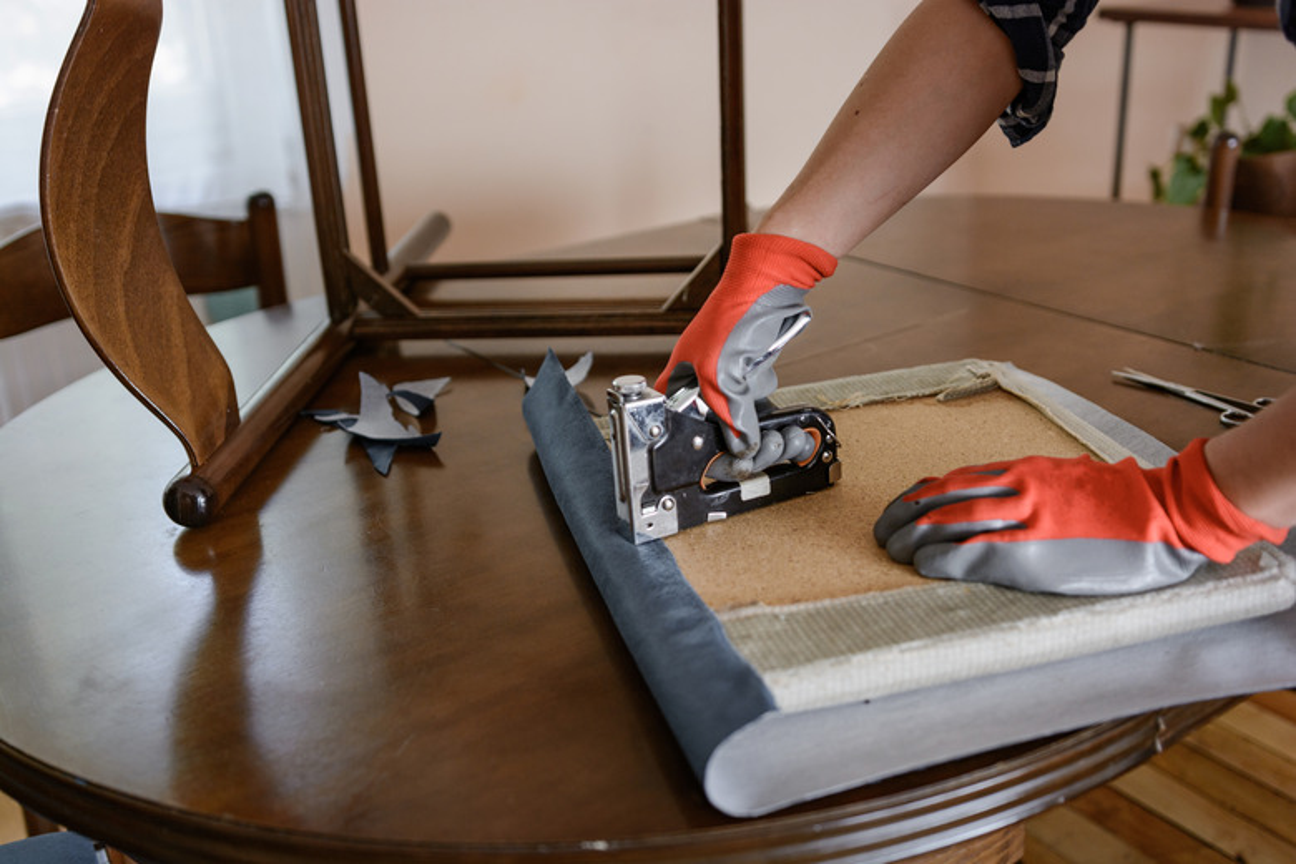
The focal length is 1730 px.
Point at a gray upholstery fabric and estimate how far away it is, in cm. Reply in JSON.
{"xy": [642, 580], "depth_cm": 100.8}
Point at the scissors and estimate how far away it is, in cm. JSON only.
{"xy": [1198, 396], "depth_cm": 127.6}
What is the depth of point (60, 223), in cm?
105.6
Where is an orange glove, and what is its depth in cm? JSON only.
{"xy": [1070, 525], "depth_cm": 98.8}
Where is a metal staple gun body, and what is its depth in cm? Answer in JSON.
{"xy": [702, 459], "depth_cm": 107.4}
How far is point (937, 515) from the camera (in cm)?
100.7
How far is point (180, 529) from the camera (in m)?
1.161
